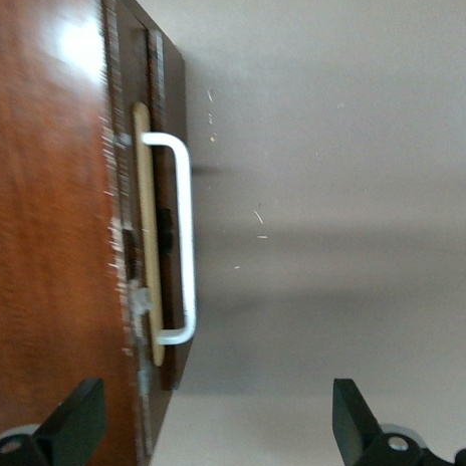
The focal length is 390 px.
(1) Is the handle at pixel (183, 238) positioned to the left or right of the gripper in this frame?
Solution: left
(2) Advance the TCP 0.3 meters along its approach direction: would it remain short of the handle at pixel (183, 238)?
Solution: no
